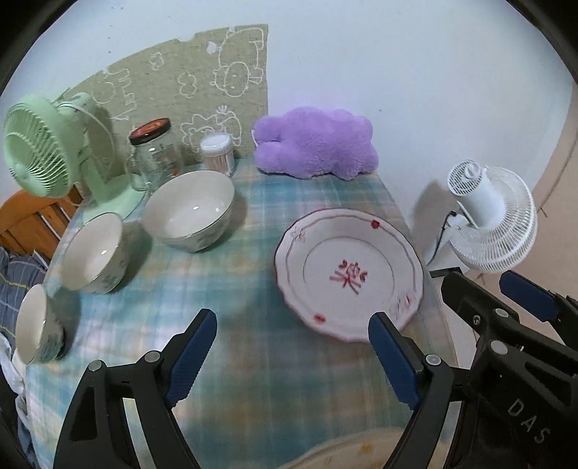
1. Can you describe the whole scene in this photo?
A table with a bluish wood-look top stands against a pale wall, with a decorated plate in the middle and several pale bowls or cups on the left. Small jars, a fluffy purple object and fans are around the back and sides. Black gripper parts reach in from the bottom and right.
2. the depth at the small cotton-swab tub located at (x=217, y=153)?
~333 millimeters
3. At what distance from the camera does the dark lid located at (x=150, y=131) appear?
~235 millimeters
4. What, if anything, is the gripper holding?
The gripper doesn't appear to be holding anything.
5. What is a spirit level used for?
A spirit level is used to check whether a surface is perfectly horizontal or vertical.
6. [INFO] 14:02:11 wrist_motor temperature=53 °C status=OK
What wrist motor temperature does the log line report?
The log line reports a wrist motor temperature of 53 °C.
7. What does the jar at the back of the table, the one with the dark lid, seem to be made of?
Clear glass or plastic
